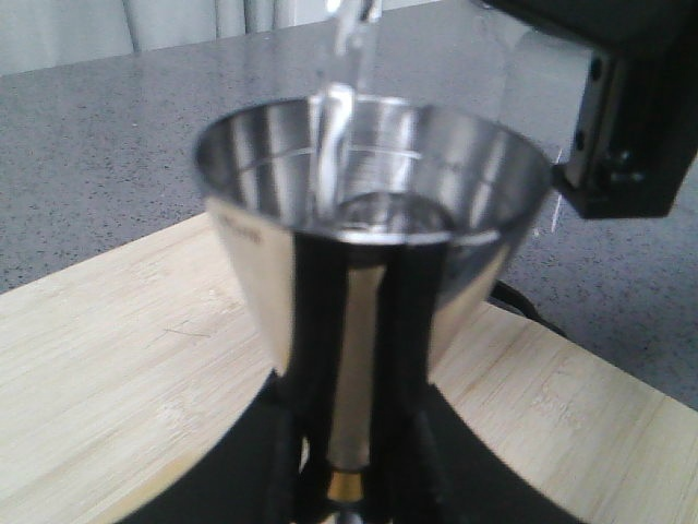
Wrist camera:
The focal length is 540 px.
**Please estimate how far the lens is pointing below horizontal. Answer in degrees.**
37

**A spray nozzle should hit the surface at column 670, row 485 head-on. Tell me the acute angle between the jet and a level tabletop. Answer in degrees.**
89

